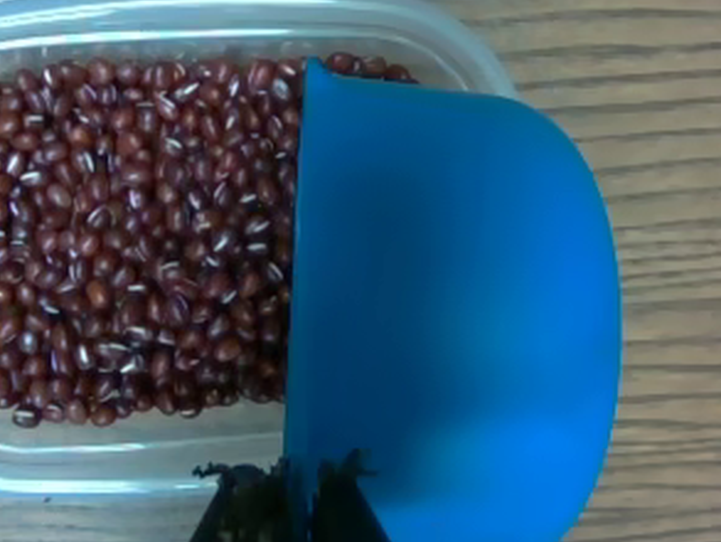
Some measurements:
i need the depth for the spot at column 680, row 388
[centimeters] Maybe 28.5 cm.
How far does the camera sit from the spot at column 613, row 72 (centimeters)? Around 26.4 cm.
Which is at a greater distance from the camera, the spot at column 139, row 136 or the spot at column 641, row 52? The spot at column 641, row 52, I'd say.
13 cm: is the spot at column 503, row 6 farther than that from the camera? Yes.
